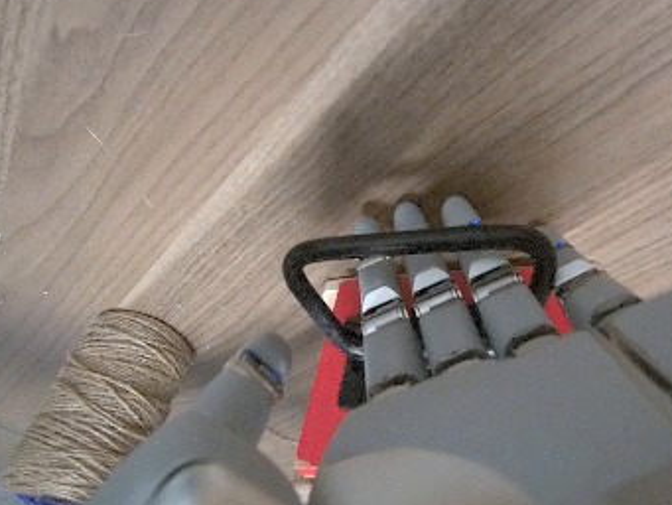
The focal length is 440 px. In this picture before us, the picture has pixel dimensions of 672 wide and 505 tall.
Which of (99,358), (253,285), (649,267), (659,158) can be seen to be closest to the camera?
(659,158)

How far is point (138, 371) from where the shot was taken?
303 mm

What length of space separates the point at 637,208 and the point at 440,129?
9.1 centimetres

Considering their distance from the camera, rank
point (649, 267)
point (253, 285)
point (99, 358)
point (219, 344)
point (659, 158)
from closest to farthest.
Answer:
1. point (659, 158)
2. point (649, 267)
3. point (253, 285)
4. point (99, 358)
5. point (219, 344)

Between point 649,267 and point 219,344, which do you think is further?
point 219,344

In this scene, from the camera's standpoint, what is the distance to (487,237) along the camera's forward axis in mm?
116

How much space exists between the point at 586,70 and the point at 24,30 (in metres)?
0.206

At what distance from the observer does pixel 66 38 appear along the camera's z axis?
0.606 feet

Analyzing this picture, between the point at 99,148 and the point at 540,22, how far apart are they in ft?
0.639

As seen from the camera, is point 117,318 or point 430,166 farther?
point 117,318

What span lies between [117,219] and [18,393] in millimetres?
332

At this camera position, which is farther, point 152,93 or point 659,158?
point 152,93

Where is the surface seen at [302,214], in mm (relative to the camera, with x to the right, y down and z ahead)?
(-14, -17, 220)

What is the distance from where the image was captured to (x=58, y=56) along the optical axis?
0.629 feet

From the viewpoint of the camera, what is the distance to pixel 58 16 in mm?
180

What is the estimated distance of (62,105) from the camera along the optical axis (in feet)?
0.685

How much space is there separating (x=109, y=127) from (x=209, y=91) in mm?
56

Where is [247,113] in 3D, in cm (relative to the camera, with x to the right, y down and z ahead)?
(-3.4, -5.2, 18.7)

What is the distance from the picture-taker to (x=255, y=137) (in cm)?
19.5

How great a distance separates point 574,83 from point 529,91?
15 millimetres

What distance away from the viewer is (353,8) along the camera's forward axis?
148mm

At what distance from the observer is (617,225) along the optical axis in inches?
6.97

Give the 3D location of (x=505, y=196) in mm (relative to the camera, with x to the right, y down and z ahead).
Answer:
(75, -23, 182)
